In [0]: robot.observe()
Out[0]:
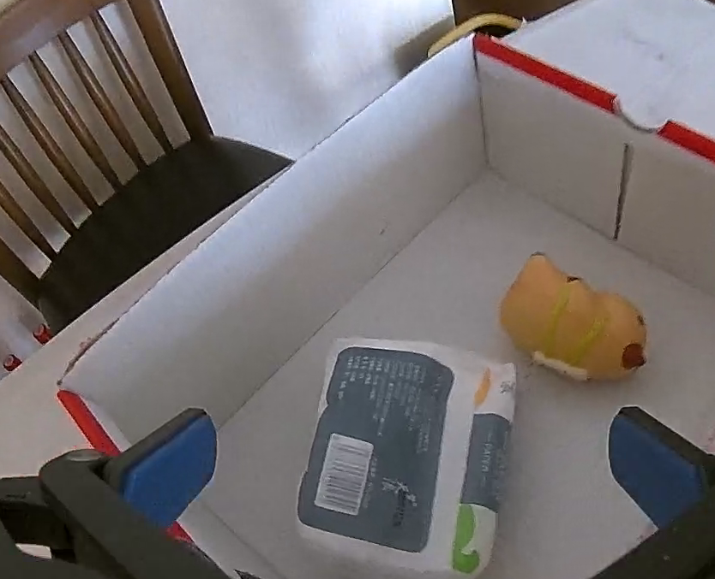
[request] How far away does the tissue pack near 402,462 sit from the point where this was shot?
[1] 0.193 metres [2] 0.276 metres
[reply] [2]
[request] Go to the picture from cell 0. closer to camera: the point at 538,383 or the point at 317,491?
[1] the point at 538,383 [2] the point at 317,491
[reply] [2]
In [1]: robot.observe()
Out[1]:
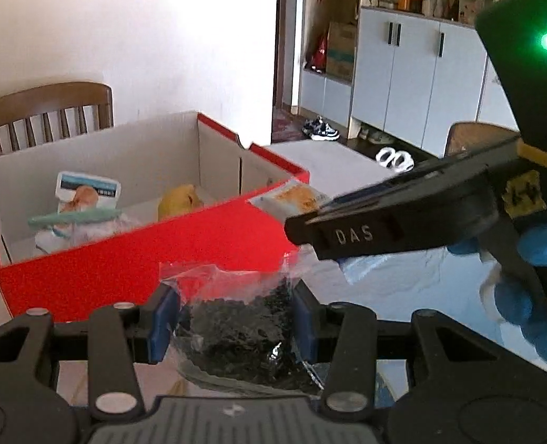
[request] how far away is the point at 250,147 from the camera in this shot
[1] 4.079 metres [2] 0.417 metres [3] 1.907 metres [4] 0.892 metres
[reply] [2]
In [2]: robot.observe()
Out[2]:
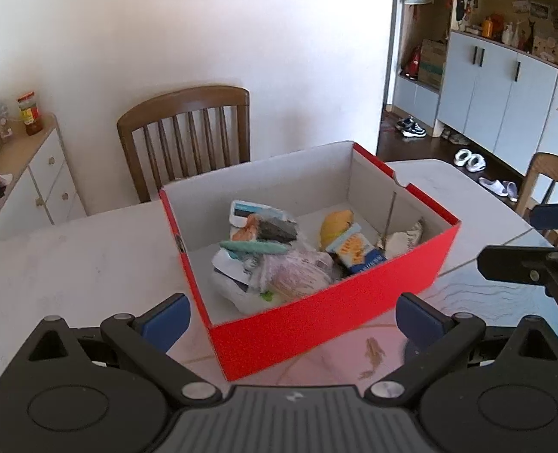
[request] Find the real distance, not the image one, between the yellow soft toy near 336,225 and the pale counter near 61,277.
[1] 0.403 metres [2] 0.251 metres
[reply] [1]
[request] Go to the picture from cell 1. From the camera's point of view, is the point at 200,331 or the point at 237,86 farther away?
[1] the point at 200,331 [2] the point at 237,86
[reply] [2]
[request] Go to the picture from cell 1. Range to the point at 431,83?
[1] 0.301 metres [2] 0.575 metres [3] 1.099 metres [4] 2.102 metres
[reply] [4]
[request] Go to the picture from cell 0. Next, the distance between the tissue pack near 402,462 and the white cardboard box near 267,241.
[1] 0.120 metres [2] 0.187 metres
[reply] [1]
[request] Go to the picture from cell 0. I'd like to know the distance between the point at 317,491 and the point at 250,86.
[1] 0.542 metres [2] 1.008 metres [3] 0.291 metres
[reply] [2]
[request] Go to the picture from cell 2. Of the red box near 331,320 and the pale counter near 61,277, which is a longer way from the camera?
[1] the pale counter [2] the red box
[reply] [1]
